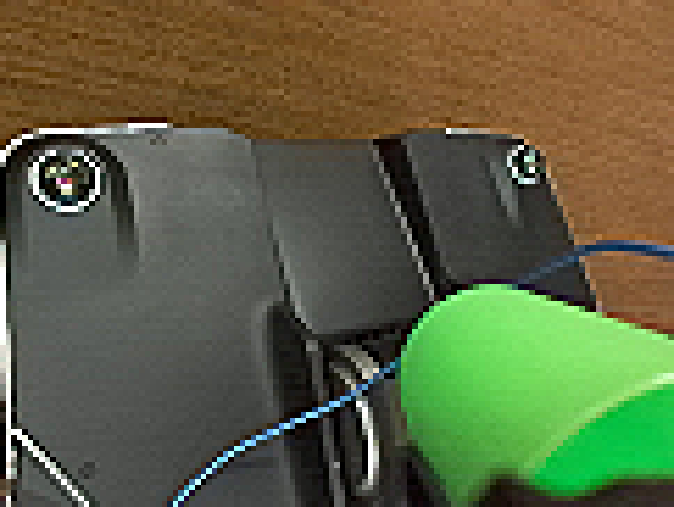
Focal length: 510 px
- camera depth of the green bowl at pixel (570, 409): 12.9 centimeters
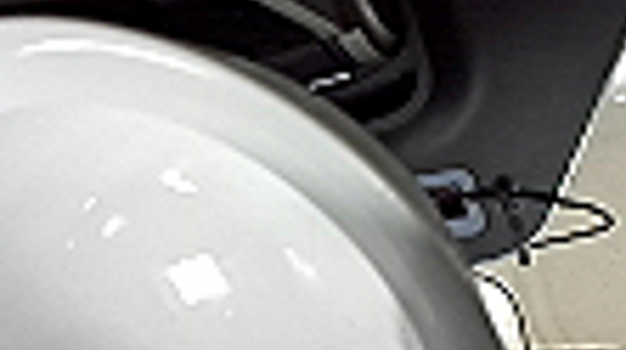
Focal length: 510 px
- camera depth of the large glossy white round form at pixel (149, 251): 16.1 centimeters
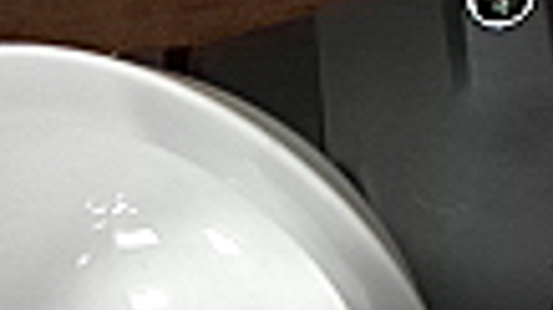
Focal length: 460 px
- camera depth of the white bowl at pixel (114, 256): 15.7 centimeters
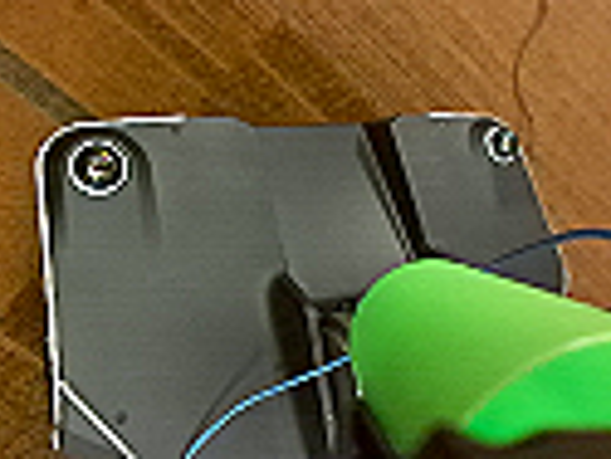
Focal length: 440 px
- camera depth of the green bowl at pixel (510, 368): 11.5 centimeters
